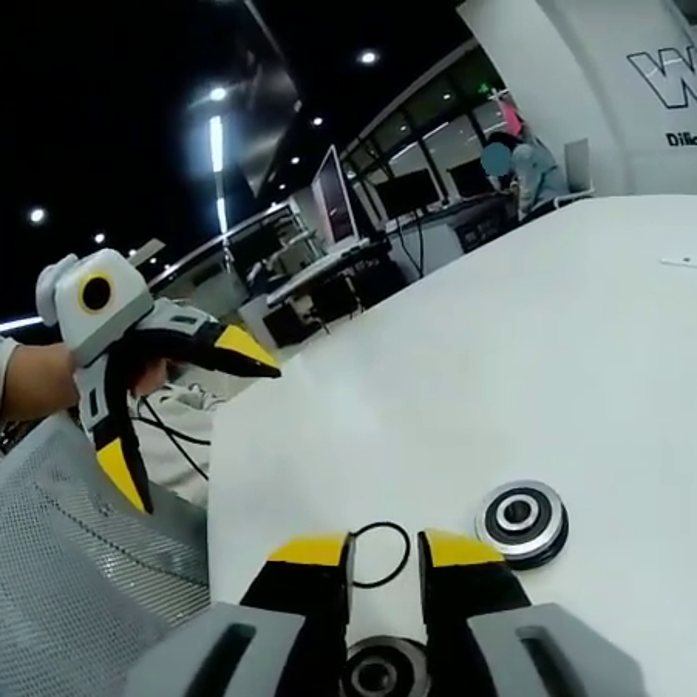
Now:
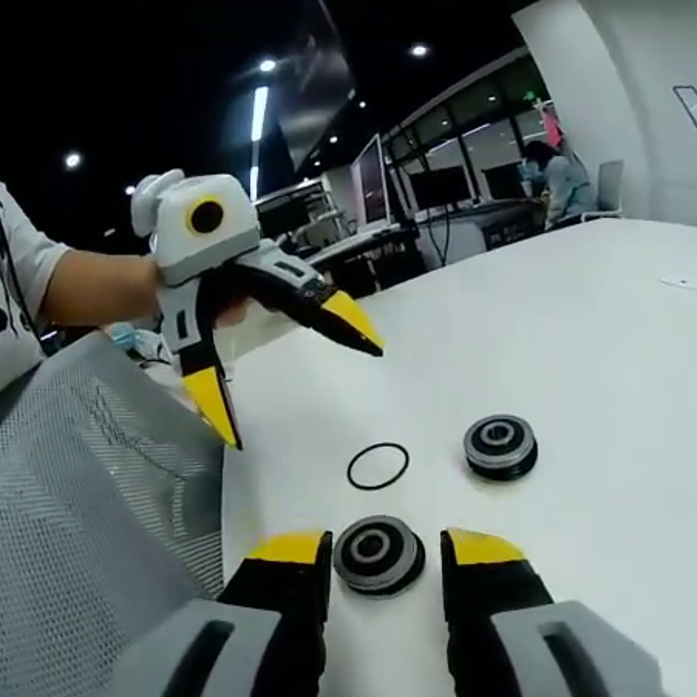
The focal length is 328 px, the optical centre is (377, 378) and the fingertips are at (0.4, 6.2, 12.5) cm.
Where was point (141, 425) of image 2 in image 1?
[111, 516]
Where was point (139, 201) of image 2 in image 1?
[41, 293]
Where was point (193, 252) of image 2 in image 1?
[94, 330]
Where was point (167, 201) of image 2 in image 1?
[61, 288]
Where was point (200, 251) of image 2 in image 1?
[99, 327]
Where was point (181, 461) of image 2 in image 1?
[162, 548]
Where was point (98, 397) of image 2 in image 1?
[60, 493]
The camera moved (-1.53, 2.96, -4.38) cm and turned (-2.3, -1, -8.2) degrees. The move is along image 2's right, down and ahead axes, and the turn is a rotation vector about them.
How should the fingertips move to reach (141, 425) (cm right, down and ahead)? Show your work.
Match in image 1: (111, 516)
Lens distortion: too large to triangulate
Depth ~ 23.3 cm
Right of the camera ~ -20.9 cm
Down from the camera ~ 4.2 cm
Offset = (right, down, depth) - fingertips = (-20.9, 4.2, 23.3) - (0.4, 6.2, 12.5) = (-21.3, -2.0, 10.8) cm
Between the fingers? no
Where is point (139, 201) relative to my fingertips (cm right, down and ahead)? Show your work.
Match in image 1: (41, 293)
Lens distortion: too large to triangulate
Depth ~ 15.0 cm
Right of the camera ~ -15.7 cm
Down from the camera ~ -11.7 cm
Offset = (right, down, depth) - fingertips = (-15.7, -11.7, 15.0) - (0.4, 6.2, 12.5) = (-16.1, -17.9, 2.5) cm
Between the fingers? no
